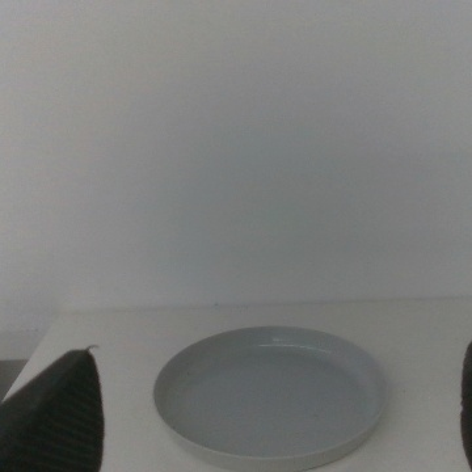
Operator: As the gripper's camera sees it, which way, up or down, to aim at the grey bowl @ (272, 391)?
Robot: Down.
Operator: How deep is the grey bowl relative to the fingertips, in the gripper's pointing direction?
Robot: About 30.5 centimetres.
